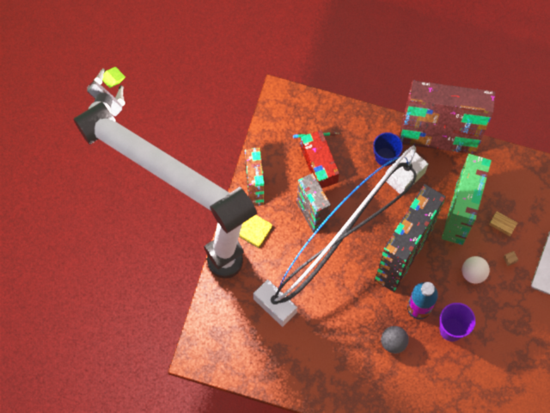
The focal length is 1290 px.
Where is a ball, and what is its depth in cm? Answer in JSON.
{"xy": [394, 339], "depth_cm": 310.2}
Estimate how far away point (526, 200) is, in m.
3.284
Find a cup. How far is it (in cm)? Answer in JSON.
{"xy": [456, 322], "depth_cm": 317.9}
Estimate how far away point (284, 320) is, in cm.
313.3
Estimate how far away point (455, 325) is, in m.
3.177
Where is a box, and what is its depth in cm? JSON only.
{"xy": [313, 202], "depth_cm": 309.0}
